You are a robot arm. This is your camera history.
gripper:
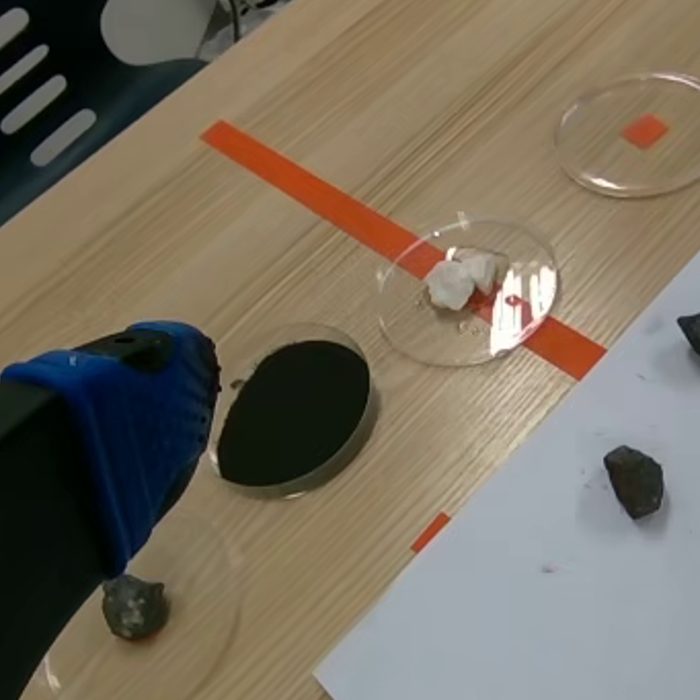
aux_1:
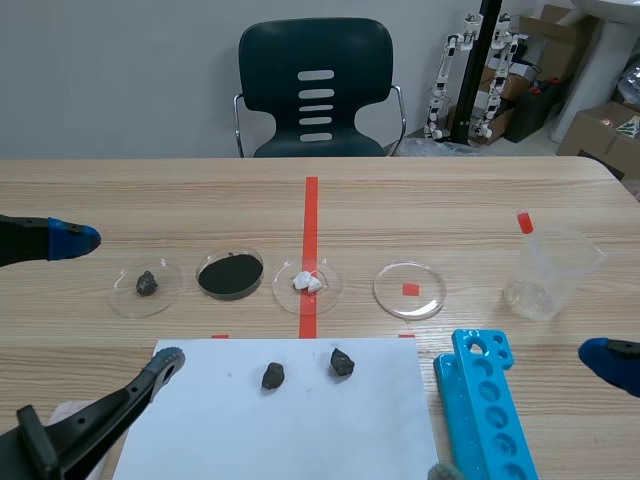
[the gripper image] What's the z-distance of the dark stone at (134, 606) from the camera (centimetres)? 33 cm
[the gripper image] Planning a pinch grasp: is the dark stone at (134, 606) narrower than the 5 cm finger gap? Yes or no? yes
